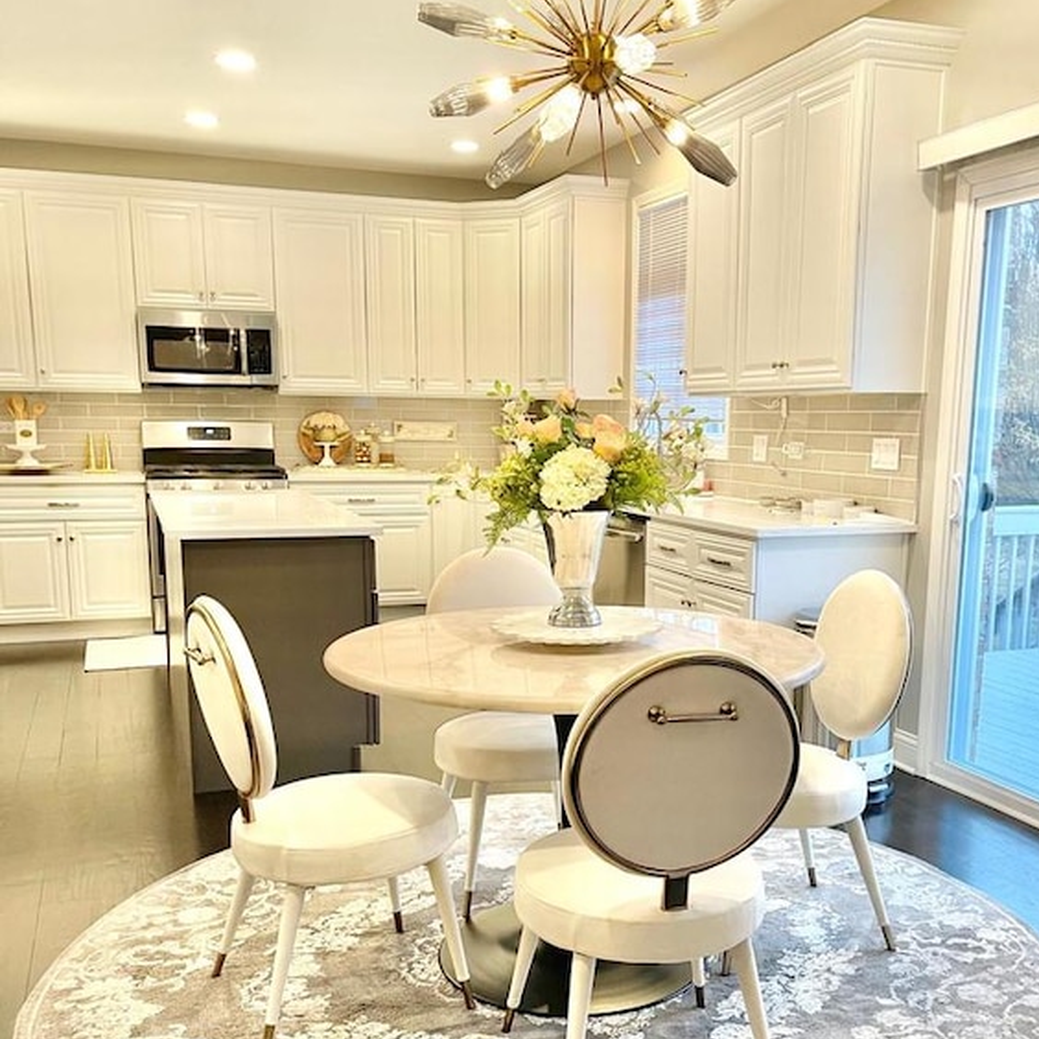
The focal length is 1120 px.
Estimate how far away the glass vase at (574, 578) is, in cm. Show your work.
Opposite edges: (580, 511), (580, 630)
Real size ~ 28.4 cm
Size in pixels = 630 - 511 = 119 px
Distance = focal length * real size / size in pixels = 1120 * 28.4 / 119 = 267.3 cm
